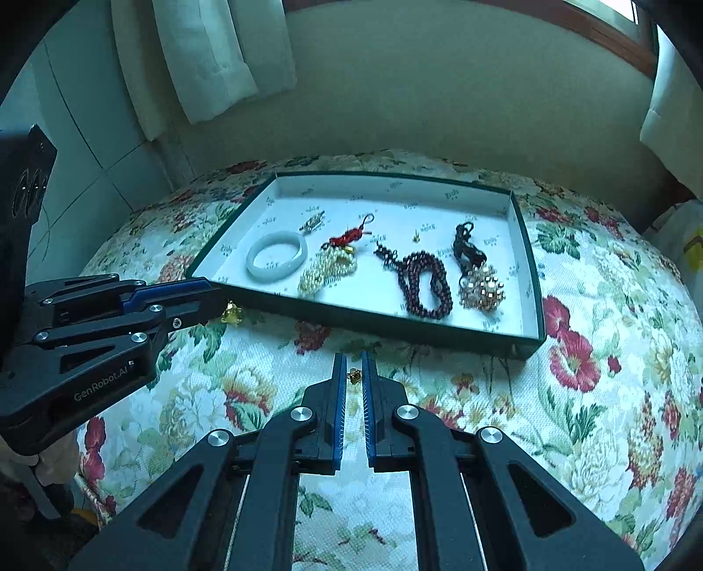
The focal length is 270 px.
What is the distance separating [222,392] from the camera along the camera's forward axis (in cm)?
19.4

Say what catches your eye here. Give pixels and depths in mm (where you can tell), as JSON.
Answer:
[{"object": "small gold earring", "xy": [354, 376]}, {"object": "floral tablecloth", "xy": [483, 417], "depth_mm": 161}]

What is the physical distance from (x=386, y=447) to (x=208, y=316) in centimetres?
11.7

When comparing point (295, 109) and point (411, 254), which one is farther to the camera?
point (295, 109)

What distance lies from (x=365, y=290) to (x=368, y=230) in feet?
0.29

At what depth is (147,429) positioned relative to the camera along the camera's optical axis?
0.556 feet

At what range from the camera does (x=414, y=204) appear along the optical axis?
32.3 cm

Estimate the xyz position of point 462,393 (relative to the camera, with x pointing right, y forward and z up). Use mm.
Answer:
(78, 176, -72)

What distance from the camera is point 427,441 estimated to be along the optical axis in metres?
0.06

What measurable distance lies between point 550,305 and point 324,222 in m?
0.27

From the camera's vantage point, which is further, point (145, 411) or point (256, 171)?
point (256, 171)

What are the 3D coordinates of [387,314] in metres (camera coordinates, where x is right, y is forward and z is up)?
(0.023, 0.183, -0.014)

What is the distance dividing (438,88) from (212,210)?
47.0 centimetres

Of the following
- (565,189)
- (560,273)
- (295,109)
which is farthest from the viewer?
(295,109)

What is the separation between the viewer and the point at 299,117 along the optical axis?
489mm

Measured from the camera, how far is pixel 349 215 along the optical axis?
321 millimetres

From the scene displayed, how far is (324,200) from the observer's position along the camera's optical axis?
35.0cm

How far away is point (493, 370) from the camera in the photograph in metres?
0.18
